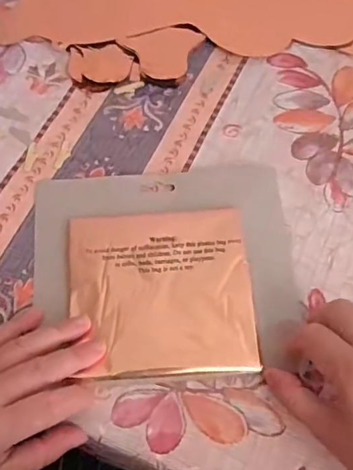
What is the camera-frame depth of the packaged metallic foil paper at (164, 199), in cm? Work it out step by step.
Opposite edges: (34, 269), (293, 269)
Actual size parallel to the image plane ≈ 19.3 cm
Size in the image = 293 - 34 = 259 px
Focal length ≈ 490 px
Distance from the camera = focal length * actual size / size in the image = 490 * 19.3 / 259 = 36.5 cm
